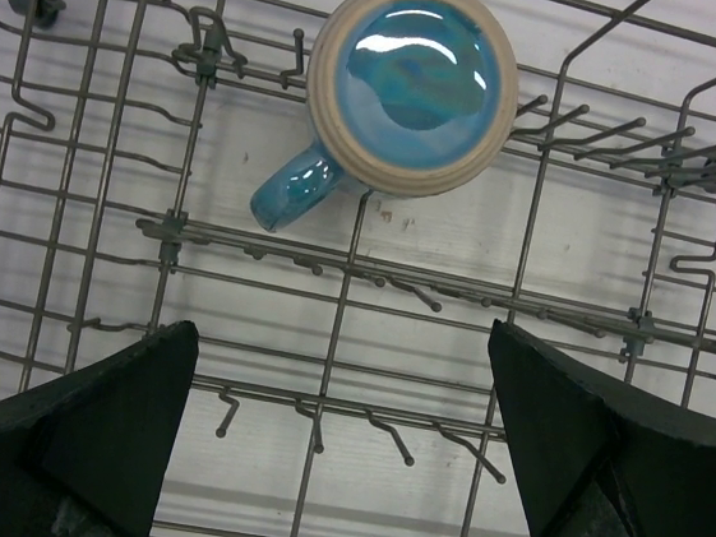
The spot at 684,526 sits 6.4 cm from the camera.
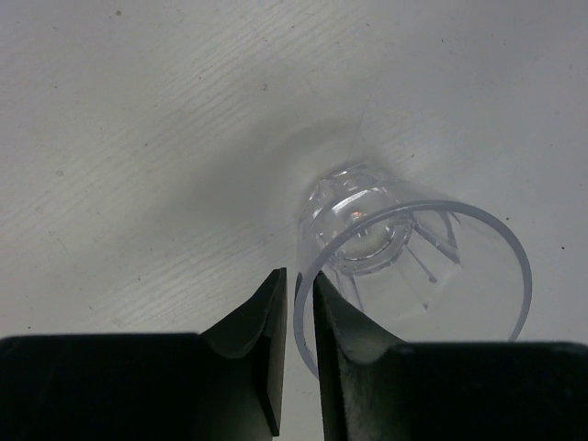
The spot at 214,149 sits 18.4 cm from the camera.
